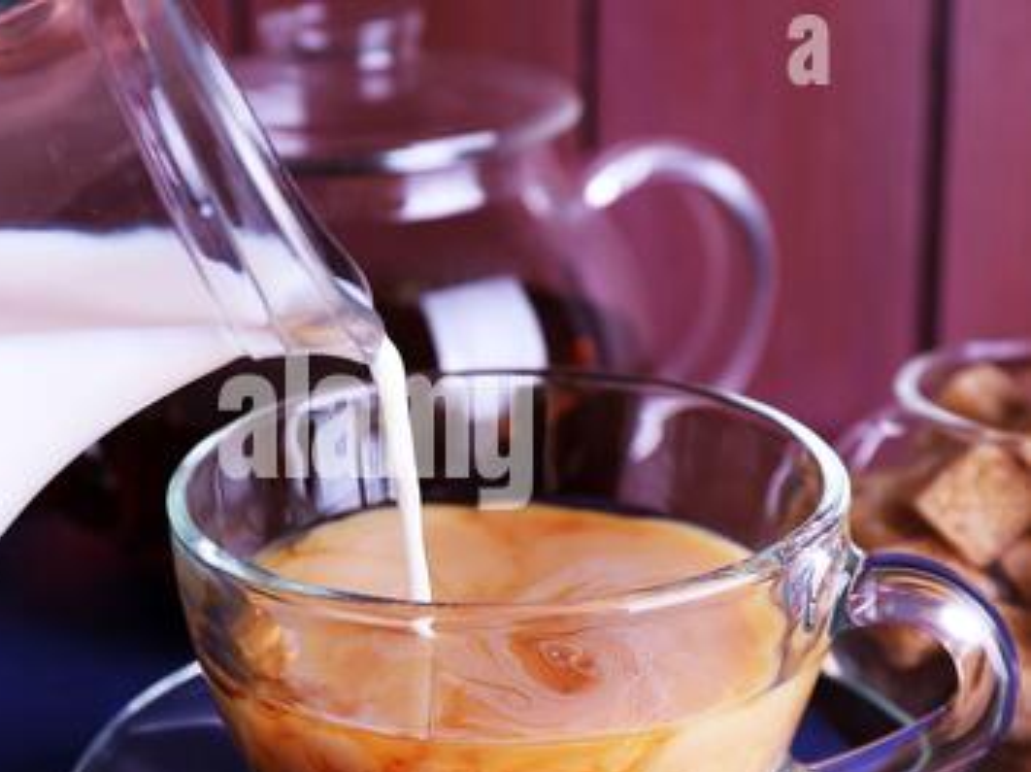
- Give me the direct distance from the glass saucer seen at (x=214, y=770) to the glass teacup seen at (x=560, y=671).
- 9.4 cm
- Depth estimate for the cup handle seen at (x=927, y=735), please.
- 45.8 cm
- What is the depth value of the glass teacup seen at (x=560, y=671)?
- 42.5 cm
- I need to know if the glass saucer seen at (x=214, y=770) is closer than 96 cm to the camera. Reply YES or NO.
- YES
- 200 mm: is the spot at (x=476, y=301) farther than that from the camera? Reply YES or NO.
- YES
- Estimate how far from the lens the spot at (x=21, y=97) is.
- 45.8 cm
